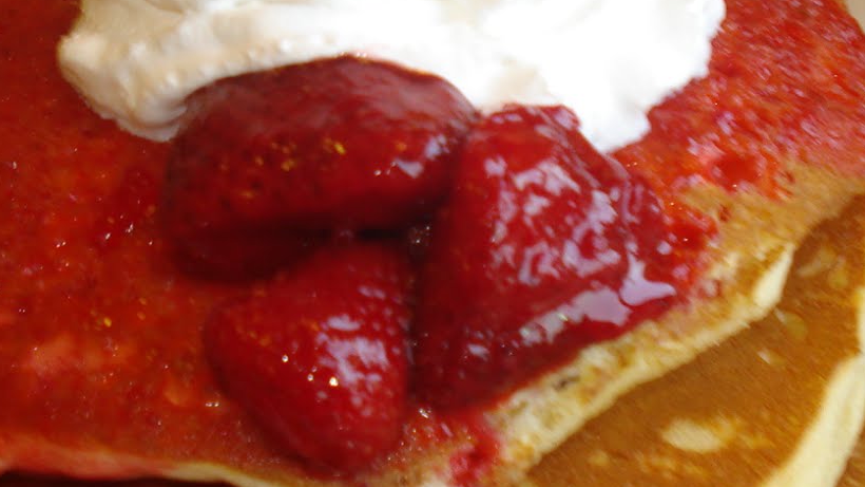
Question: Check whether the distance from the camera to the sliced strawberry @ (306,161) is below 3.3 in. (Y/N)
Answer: N

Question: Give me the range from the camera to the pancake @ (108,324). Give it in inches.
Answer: ~8.4 in

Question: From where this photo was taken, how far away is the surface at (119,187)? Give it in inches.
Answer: ~8.8 in

